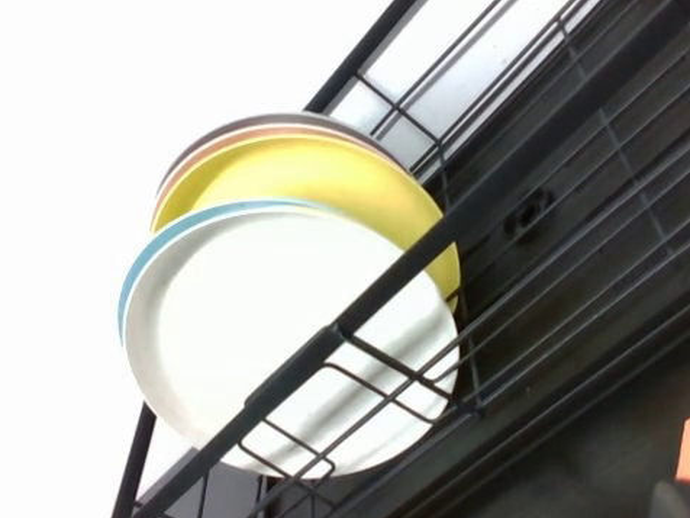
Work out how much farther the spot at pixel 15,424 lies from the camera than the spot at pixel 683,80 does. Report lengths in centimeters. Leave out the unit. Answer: 42.2
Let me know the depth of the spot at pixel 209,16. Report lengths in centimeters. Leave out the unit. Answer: 64.6
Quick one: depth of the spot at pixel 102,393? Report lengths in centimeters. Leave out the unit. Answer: 84.5
